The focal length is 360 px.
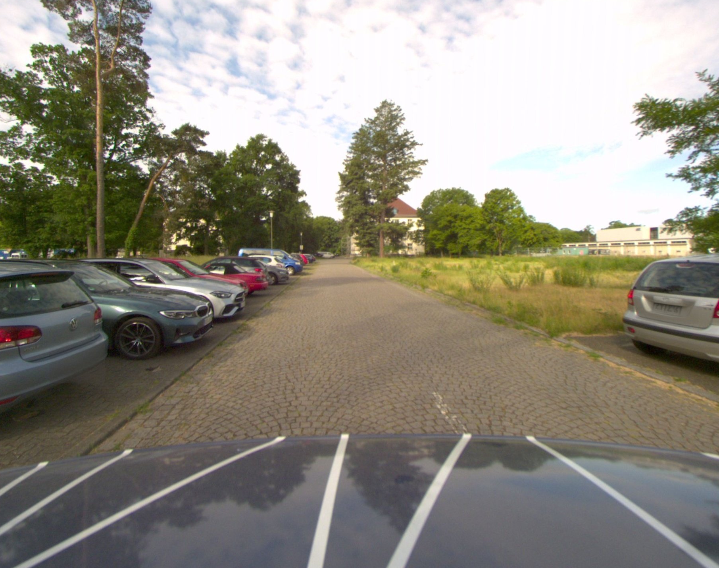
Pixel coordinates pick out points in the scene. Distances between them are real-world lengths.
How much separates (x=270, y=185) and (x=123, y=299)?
68.7m

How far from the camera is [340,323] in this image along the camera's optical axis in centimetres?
857

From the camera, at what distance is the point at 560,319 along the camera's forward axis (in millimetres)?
7759

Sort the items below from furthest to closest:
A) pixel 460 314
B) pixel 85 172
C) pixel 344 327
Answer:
pixel 85 172, pixel 460 314, pixel 344 327

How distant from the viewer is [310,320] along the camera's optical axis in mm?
9107

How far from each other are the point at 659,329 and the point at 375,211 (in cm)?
6698

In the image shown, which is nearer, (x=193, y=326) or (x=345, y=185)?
(x=193, y=326)

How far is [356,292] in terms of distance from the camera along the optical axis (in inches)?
588

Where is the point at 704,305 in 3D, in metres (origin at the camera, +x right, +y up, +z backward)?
(4.29, -0.25, -4.73)

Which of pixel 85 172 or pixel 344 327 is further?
pixel 85 172

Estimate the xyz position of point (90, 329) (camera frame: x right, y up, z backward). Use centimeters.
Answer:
(-307, -51, -404)

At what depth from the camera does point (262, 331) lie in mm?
8015

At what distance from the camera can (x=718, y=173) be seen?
6.37 meters

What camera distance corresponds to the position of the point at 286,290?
16.3 m

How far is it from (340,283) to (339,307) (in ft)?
27.9

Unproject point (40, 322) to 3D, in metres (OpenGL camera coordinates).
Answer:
(-3.07, -0.37, -3.38)

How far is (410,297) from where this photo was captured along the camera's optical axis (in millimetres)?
13861

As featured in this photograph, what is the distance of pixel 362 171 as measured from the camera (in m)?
64.1

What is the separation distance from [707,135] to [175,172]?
177 feet

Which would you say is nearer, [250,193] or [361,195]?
[361,195]

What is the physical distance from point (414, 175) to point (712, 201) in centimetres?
5427

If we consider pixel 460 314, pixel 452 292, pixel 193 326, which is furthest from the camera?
pixel 452 292

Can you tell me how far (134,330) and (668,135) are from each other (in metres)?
11.1
